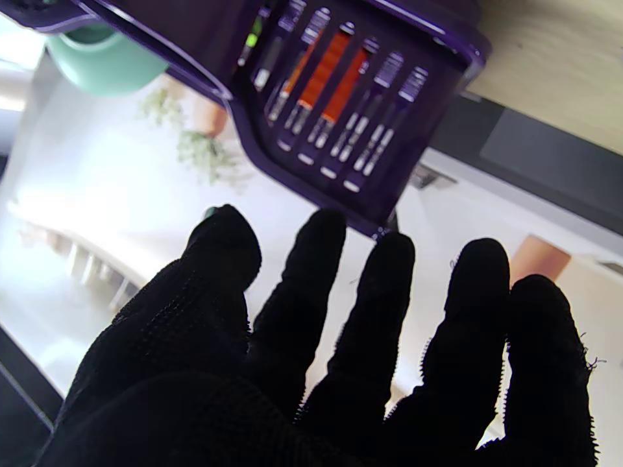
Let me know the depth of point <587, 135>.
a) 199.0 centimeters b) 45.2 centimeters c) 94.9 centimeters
b) 45.2 centimeters
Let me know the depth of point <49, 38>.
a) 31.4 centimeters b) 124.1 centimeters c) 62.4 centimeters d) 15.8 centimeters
a) 31.4 centimeters
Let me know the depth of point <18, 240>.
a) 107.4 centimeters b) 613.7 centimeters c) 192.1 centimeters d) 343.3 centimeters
a) 107.4 centimeters
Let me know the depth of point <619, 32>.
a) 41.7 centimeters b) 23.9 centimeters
b) 23.9 centimeters
